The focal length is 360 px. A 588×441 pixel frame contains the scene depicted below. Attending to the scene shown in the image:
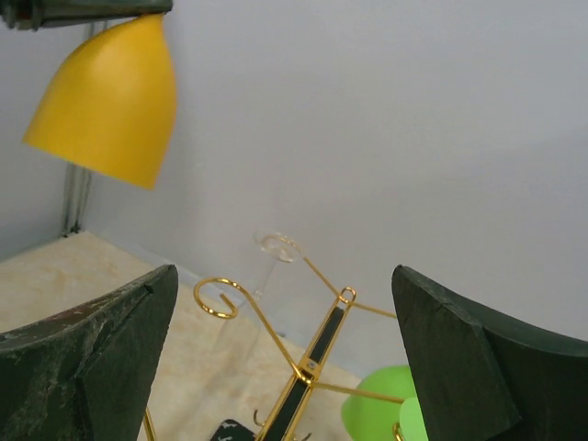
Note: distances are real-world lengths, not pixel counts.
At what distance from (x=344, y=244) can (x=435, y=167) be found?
0.213m

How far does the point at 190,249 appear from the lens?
0.795m

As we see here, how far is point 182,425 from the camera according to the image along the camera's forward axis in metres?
0.505

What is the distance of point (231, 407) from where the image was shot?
22.05 inches

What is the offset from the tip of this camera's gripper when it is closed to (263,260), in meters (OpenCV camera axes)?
(-0.060, 0.057, 0.601)

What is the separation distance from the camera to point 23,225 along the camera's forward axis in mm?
730

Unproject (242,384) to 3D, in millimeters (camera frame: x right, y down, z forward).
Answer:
(-88, 272, 606)

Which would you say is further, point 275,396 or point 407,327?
point 275,396

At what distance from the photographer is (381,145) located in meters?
0.616

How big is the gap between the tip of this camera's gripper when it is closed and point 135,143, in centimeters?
14.6

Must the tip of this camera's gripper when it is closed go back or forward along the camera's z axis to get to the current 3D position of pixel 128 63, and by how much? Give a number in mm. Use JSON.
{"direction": "forward", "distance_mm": 72}

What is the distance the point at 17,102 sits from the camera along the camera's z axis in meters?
0.612

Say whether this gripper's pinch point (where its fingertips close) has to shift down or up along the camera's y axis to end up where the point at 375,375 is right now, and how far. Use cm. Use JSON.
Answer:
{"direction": "down", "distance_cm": 17.6}

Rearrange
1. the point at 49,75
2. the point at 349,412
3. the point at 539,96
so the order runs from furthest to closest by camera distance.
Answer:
the point at 49,75
the point at 539,96
the point at 349,412

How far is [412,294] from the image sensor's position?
125 mm

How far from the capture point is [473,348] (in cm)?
8.5

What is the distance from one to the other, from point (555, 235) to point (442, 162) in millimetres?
216

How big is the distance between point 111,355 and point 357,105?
58.6 centimetres

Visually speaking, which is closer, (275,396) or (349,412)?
(349,412)

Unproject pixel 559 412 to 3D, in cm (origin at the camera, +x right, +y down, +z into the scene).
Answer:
(4.5, 3.2, 6.1)

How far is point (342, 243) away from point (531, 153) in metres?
0.342

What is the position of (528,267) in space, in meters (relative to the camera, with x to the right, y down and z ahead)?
(0.397, 0.075, 0.603)

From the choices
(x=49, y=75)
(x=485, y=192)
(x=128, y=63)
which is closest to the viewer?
(x=128, y=63)

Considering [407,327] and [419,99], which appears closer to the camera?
[407,327]

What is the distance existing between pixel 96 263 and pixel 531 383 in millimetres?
809

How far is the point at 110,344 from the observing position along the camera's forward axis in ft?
0.306

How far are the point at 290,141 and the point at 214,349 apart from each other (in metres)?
0.401
